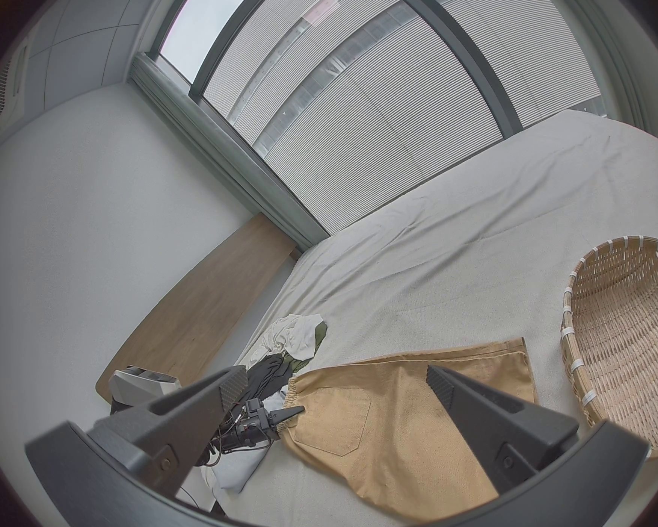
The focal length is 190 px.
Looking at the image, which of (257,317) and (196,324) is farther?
(257,317)

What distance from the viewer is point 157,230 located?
0.92 meters

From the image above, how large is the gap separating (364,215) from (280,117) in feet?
2.90

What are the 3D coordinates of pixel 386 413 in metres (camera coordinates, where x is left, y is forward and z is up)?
(-0.087, 0.244, -0.231)

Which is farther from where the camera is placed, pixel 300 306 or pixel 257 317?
pixel 257 317

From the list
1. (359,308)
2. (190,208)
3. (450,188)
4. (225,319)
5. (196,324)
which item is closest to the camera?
(359,308)

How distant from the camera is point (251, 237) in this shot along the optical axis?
4.266 ft

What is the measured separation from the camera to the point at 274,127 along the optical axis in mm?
1158

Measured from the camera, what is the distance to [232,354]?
93.8cm

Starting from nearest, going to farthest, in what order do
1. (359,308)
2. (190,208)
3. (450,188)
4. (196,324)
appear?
(359,308) < (450,188) < (196,324) < (190,208)

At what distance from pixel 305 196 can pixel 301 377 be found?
1261 mm

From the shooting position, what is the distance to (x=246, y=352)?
850mm

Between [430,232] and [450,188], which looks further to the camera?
[450,188]

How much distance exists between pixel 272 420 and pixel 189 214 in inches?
51.06

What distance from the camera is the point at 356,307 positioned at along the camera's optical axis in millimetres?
559

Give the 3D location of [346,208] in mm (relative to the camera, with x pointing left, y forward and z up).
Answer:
(-124, 1345, 386)

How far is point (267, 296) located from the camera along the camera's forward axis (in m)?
1.26

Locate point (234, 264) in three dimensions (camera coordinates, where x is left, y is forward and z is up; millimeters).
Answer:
(589, 1139, -3)

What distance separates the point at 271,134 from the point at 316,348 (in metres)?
1.37

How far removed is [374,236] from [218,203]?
115.7cm

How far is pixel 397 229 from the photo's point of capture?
749mm

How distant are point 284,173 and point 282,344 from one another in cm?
119.6

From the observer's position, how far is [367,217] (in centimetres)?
113.9
